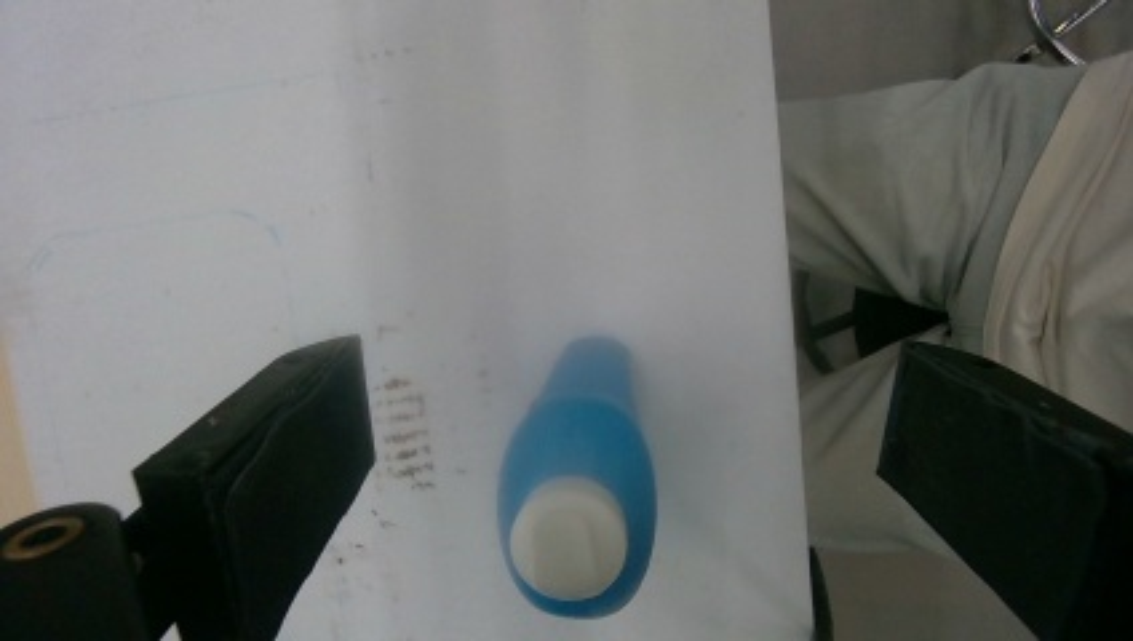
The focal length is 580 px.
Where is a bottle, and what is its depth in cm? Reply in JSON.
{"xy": [581, 492], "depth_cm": 16.1}
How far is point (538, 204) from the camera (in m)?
0.34
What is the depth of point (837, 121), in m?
0.44
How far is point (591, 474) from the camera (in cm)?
17.1
